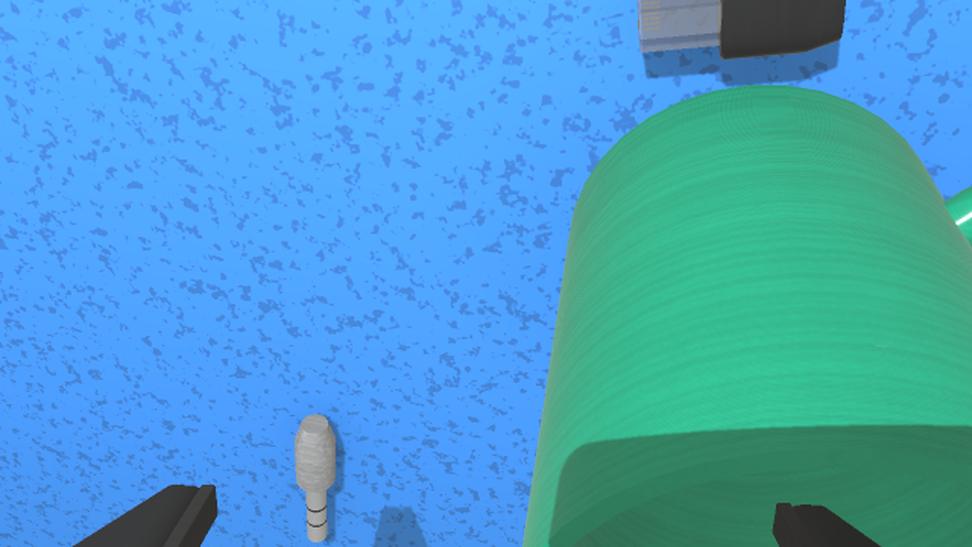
Q: lateral offset of the plug located at 740,26 from the end effector's fingertips. Measure in cm. Round it. Number only. Count right as positive. 4
Could you work out how far sideways the hand needs to shift to line up with the mug? Measure in cm. Round it. Number only. Positive means right. 3
What's the spacing between the jaw tips and the plug located at 315,470? Measure in cm. Round it. Number only. 12
Up or down in the image to point at the plug located at 740,26? up
What's the straight-line gap from fingertip to the spot at pixel 90,315? Measure in cm. Round it. Number only. 16
What is the depth gap between the gripper fingertips and the plug located at 740,26, along the approach direction only? Measure in cm. Round it. Number only. 4
